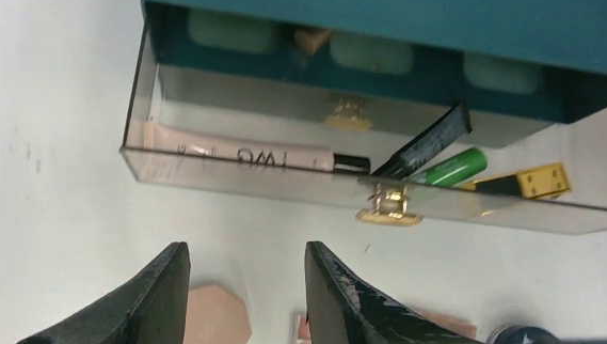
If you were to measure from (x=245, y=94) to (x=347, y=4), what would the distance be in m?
0.125

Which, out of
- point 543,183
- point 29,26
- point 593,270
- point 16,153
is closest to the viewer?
point 543,183

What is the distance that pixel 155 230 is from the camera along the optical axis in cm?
38.2

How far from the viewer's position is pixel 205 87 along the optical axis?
36.9 cm

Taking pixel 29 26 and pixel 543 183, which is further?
pixel 29 26

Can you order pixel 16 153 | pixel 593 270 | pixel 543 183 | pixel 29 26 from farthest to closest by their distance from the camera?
pixel 593 270 > pixel 29 26 > pixel 16 153 > pixel 543 183

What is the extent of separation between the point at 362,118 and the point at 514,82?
121 mm

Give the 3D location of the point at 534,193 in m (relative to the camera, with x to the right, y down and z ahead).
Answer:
(0.159, 0.016, 0.338)

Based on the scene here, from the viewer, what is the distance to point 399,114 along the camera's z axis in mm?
398

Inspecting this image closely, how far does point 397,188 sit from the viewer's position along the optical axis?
0.967 ft

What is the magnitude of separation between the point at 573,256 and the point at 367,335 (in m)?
0.462

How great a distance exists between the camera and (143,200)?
0.386 metres

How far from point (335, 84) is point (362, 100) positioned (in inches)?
1.27

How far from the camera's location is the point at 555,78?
39.8 cm

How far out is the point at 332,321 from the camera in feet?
0.310

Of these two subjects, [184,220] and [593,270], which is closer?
[184,220]

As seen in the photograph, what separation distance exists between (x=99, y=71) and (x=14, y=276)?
0.193m

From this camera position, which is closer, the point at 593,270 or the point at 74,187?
the point at 74,187

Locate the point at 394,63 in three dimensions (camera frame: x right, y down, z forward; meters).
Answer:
(0.068, -0.083, 0.369)

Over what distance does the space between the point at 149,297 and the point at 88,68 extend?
0.375 m

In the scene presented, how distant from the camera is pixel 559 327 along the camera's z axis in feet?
1.452

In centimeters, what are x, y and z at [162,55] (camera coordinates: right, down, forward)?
(-10.2, -8.4, 32.7)

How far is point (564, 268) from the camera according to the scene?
459mm
